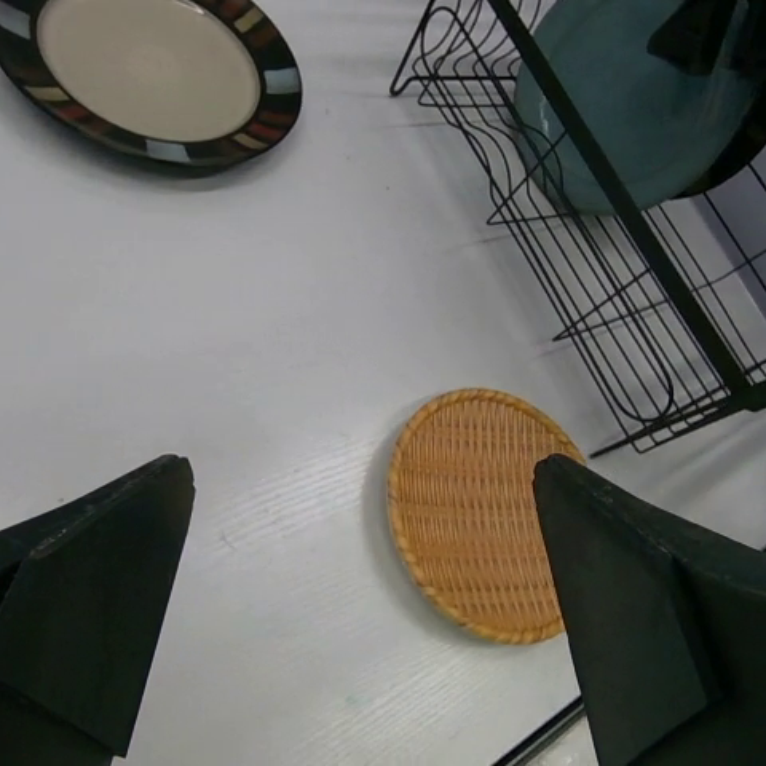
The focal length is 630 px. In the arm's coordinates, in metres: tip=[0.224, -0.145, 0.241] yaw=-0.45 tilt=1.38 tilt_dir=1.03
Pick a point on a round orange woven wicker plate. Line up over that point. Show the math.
Round orange woven wicker plate: pixel (469, 450)
Going straight down, the gripper lands at: (199, 601)
Offset right in the picture ≈ 0.174 m
Offset up in the picture ≈ 0.113 m
Picture right, in the arm's axes = (cos(yaw), sin(yaw)) = (cos(-0.45), sin(-0.45)) = (0.900, -0.435)
Picture up, in the arm's axes = (-sin(yaw), cos(yaw)) = (0.435, 0.900)
Move = offset right × picture right + offset up × picture up = 0.174 × (0.900, -0.435) + 0.113 × (0.435, 0.900) = (0.206, 0.026) m
Goal = tip + move = (0.224, -0.145) + (0.206, 0.026) = (0.430, -0.119) m
Length of the move = √(0.206² + 0.026²) = 0.208 m
Lined up before the move (within 0.02 m)? 0.208 ≥ 0.02, so no
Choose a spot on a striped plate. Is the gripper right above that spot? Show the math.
Striped plate: pixel (252, 91)
Going straight down, the gripper lands at: (199, 601)
Offset right in the picture ≈ -0.013 m (measured parallel to the ground, though from here the point appears right of the landing spot)
Offset up in the picture ≈ 0.387 m
Picture right, in the arm's axes = (cos(yaw), sin(yaw)) = (cos(-0.45), sin(-0.45)) = (0.900, -0.435)
Picture up, in the arm's axes = (-sin(yaw), cos(yaw)) = (0.435, 0.900)
Move = offset right × picture right + offset up × picture up = -0.013 × (0.900, -0.435) + 0.387 × (0.435, 0.900) = (0.157, 0.354) m
Goal = tip + move = (0.224, -0.145) + (0.157, 0.354) = (0.381, 0.209) m
Length of the move = √(0.157² + 0.354²) = 0.387 m
Lined up (within 0.02 m)? 0.387 ≥ 0.02, so no
